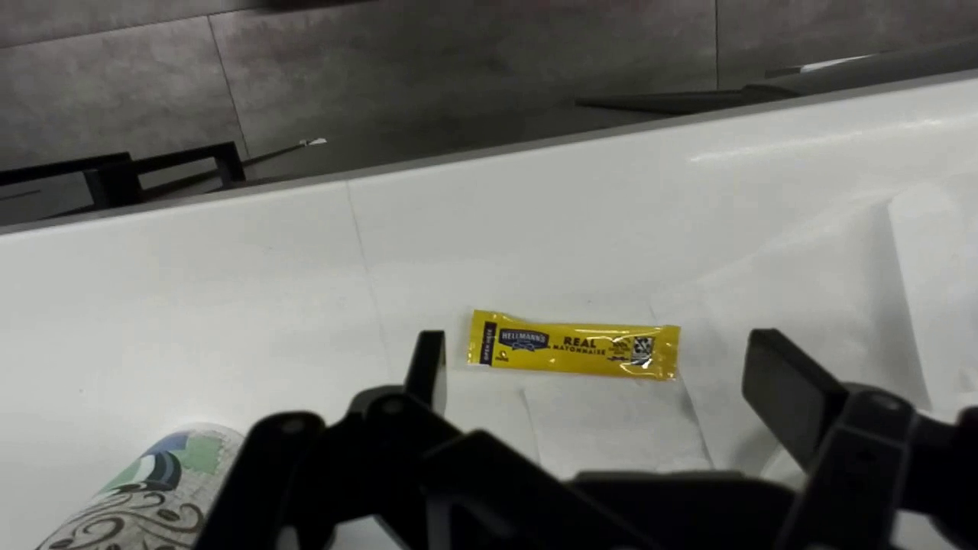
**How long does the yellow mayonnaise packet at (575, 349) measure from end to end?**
11.1 centimetres

